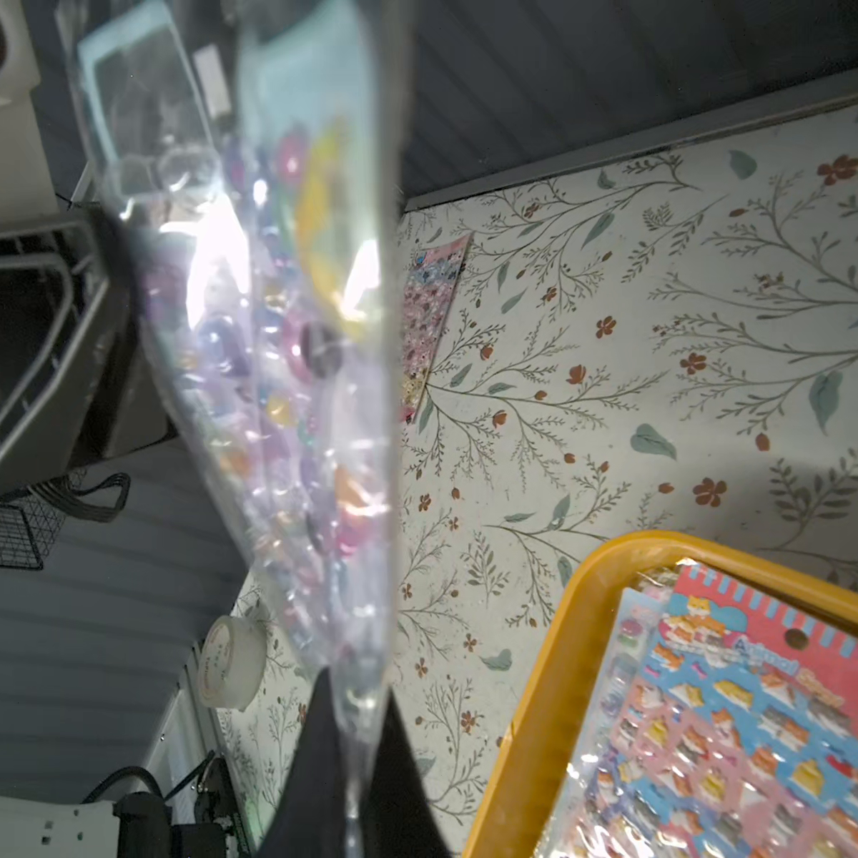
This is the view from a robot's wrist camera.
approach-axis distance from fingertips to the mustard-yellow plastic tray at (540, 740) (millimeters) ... 98
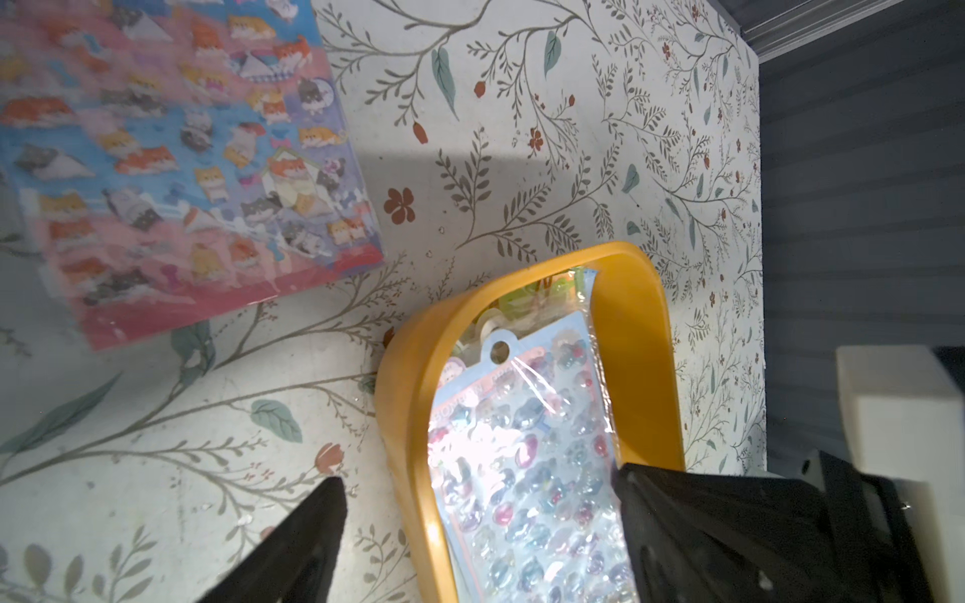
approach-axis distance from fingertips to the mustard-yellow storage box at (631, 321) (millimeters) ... 106
